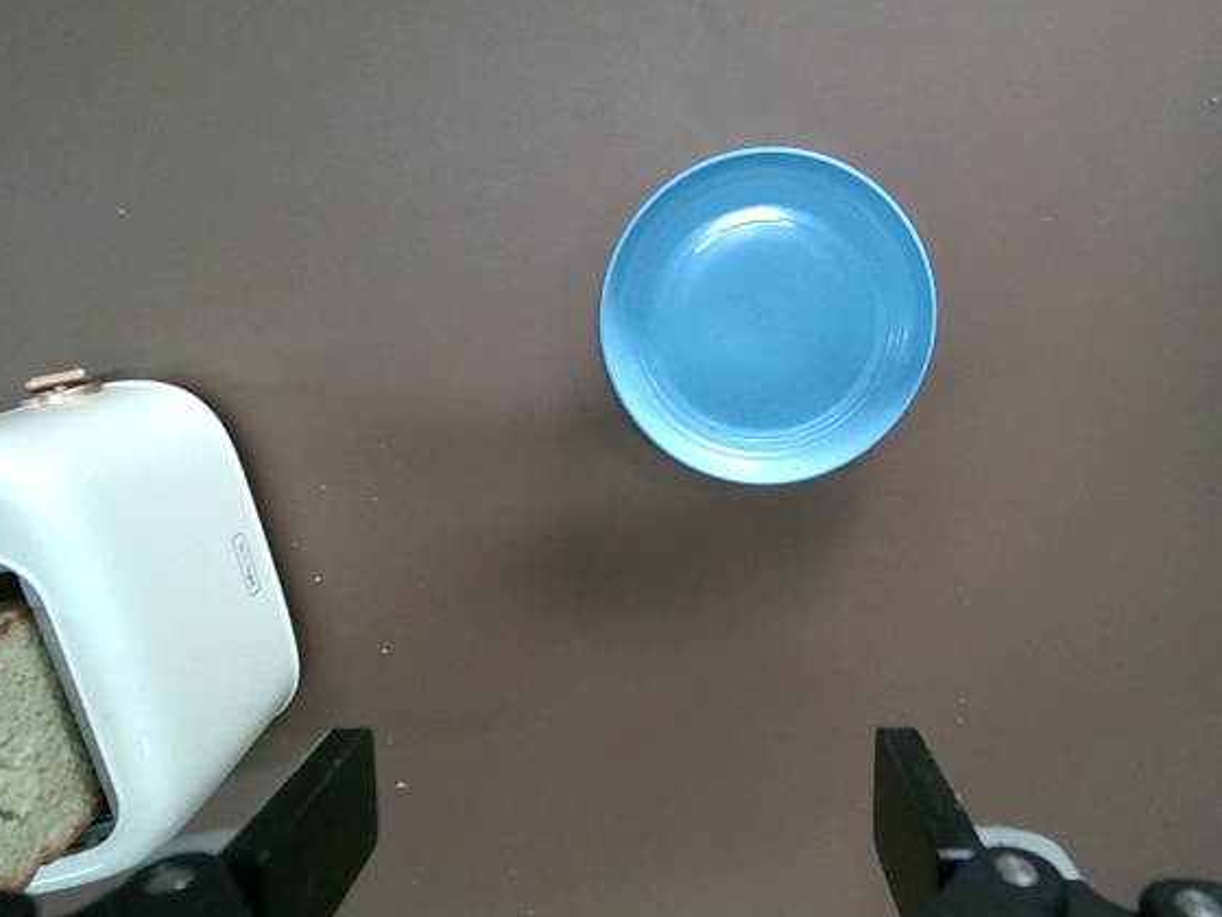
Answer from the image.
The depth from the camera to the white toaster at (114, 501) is 40.0 cm.
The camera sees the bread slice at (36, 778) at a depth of 36.9 cm.
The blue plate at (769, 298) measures 19.7 cm across.
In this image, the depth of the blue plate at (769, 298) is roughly 51.4 cm.
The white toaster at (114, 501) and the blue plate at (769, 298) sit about 36.1 cm from each other.
